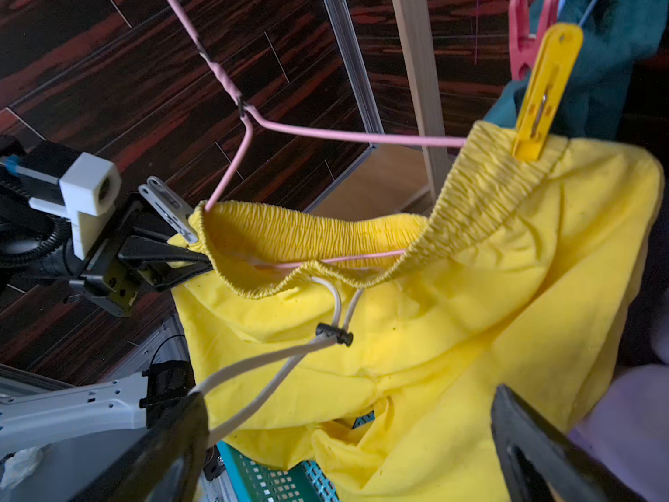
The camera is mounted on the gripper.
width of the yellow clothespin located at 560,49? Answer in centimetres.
1.6
